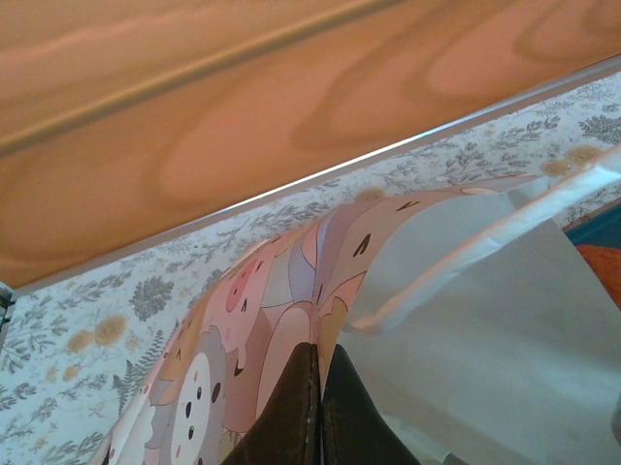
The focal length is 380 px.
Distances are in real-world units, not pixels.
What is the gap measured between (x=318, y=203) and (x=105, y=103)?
0.277 meters

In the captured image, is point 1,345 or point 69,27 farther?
point 1,345

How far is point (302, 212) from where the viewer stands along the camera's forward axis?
0.499 m

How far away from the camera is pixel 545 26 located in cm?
51.1

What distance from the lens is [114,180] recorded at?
492 millimetres

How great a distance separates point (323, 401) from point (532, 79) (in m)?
0.653

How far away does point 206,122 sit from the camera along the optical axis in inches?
18.65

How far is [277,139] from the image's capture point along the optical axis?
51.7cm

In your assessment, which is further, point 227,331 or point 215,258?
point 215,258

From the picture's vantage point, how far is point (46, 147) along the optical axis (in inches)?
17.27

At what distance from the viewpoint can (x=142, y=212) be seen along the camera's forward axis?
53.7 centimetres

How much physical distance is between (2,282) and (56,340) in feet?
0.590

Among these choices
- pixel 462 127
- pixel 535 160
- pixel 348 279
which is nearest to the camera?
pixel 348 279

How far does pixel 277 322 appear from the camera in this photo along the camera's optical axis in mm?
135

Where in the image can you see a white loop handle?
(485, 240)

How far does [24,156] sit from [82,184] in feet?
0.220

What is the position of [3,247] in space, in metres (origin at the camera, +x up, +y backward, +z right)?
(-0.022, -0.512, -0.421)

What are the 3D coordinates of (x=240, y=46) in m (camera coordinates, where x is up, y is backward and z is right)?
(0.209, -0.424, -0.080)
